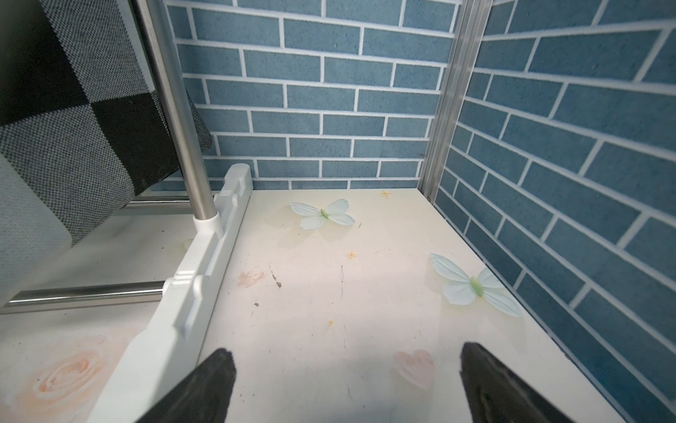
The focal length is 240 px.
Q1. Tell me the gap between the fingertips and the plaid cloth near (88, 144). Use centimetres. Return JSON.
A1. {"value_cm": 26.1}

